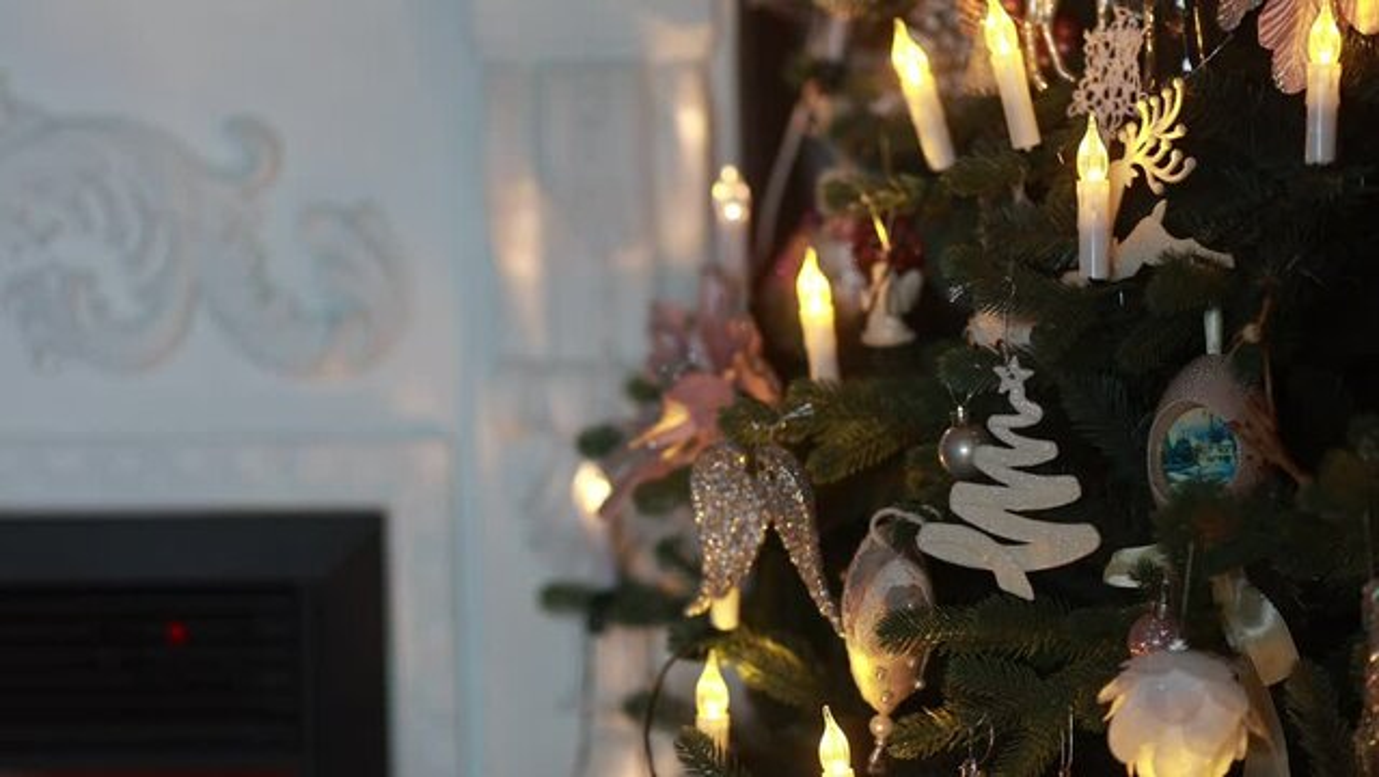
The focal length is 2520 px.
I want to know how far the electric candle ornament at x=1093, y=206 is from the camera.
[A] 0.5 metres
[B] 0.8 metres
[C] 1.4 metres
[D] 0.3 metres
[C] 1.4 metres
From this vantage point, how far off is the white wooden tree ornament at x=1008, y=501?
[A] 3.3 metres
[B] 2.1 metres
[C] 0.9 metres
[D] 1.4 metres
[D] 1.4 metres
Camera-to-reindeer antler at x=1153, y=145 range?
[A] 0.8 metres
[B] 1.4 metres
[B] 1.4 metres
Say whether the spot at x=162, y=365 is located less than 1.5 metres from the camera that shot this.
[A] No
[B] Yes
[A] No
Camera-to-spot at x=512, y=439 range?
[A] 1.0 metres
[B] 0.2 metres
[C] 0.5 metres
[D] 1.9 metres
[D] 1.9 metres
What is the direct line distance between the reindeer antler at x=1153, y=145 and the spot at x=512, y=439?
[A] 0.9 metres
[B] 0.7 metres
[B] 0.7 metres
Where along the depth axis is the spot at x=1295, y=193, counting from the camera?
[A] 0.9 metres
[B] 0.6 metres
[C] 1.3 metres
[C] 1.3 metres
